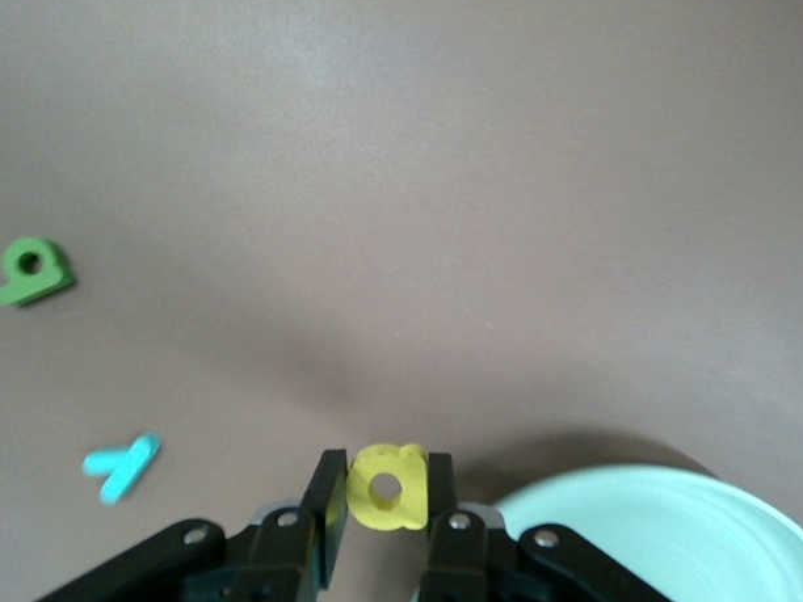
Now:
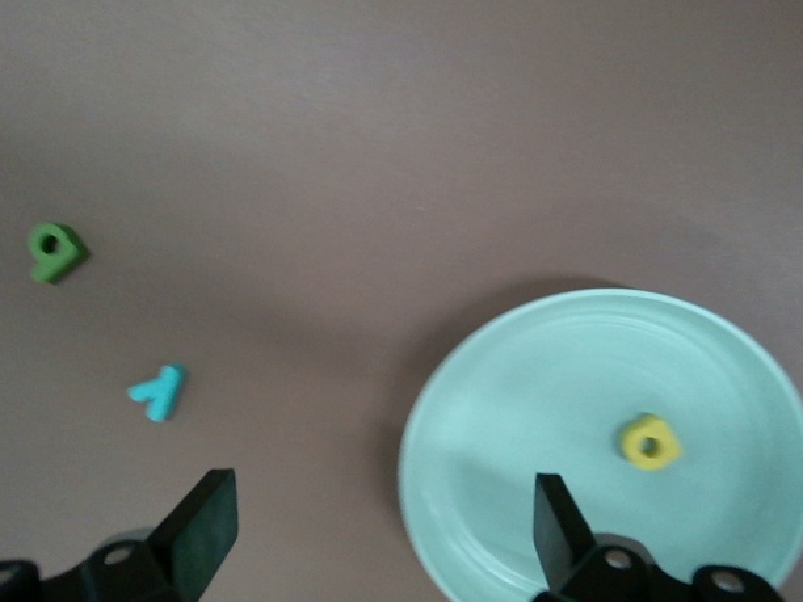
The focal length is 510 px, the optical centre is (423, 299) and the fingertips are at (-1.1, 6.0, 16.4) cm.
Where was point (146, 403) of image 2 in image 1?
[99, 478]
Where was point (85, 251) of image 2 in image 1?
[71, 278]
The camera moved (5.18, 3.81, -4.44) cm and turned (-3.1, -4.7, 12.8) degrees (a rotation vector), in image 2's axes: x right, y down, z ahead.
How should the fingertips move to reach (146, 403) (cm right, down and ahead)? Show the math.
Same point in image 1: (99, 478)
Lens distortion: small
With the camera's turn undone = (99, 478) rotated by (3.1, 4.7, -12.8) degrees = (201, 499)
Parallax in y = 499 − 403 = 96 px
Pixels from centre = 499 − 299 = 200 px
Depth = (focal length × move down − pixels from centre × move ahead) ÷ parallax = (510 × 3.81 − 200 × (-4.44)) ÷ 96 = (1943.1 − (-888)) ÷ 96 = 2831.1 ÷ 96 = 29.5 cm
Right of the camera ≈ -16.2 cm
Down from the camera ≈ 6.1 cm
Offset = (right, down, depth) − fingertips = (-16.2, 6.1, 29.5) − (-1.1, 6.0, 16.4) = (-15.1, 0.1, 13.1) cm
Would the fingertips close on that exact spot? no
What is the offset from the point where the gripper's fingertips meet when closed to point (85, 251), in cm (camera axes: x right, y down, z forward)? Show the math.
Same point in image 1: (71, 278)
Lens distortion: small
With the camera's turn undone = (71, 278) rotated by (3.1, 4.7, -12.8) degrees = (130, 322)
Parallax in y = 322 − 251 = 71 px
Pixels from centre = 322 − 299 = 23 px
Depth = (focal length × move down − pixels from centre × move ahead) ÷ parallax = (510 × 3.81 − 23 × (-4.44)) ÷ 71 = (1943.1 − (-102.12)) ÷ 71 = 2045.22 ÷ 71 = 28.8 cm
Right of the camera ≈ -19.3 cm
Down from the camera ≈ -2.8 cm
Offset = (right, down, depth) − fingertips = (-19.3, -2.8, 28.8) − (-1.1, 6.0, 16.4) = (-18.2, -8.8, 12.4) cm
Would the fingertips close on that exact spot? no
